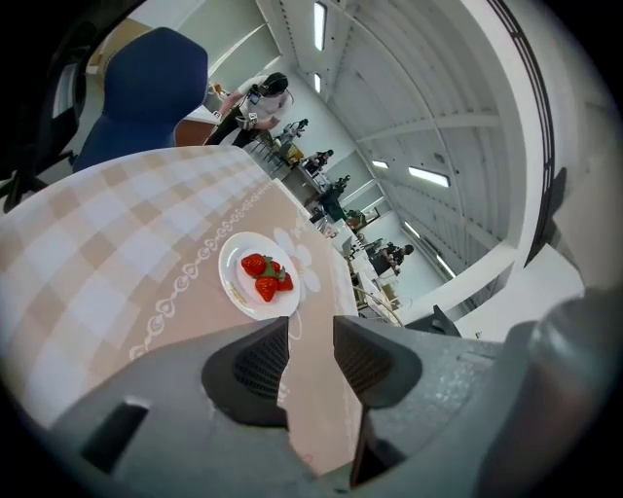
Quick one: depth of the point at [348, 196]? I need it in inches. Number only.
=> 199.9
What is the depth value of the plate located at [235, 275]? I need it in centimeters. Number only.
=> 18.8
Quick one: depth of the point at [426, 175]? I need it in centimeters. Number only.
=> 214.1
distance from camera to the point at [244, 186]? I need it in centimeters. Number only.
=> 32.1
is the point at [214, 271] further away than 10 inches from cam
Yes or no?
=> No.
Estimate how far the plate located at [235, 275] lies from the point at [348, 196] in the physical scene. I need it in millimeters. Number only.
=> 5418
